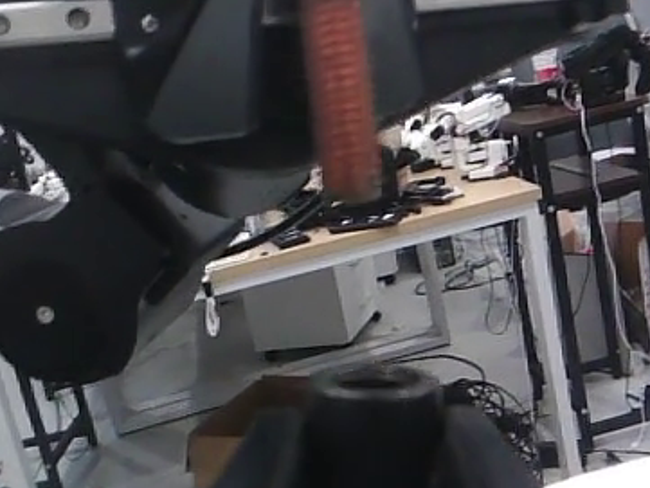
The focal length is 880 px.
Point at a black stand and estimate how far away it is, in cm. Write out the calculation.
Position in the image: (566, 179)
Edges: (574, 112), (619, 429)
Apparent size = √((619 - 574)² + (429 - 112)²) = 320 px
True size ≈ 81.8 cm
Distance = focal length × true size / apparent size = 880 × 81.8 / 320 = 224.9 cm
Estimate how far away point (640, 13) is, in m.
2.419
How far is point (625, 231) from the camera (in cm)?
258.2
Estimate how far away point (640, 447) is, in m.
2.167
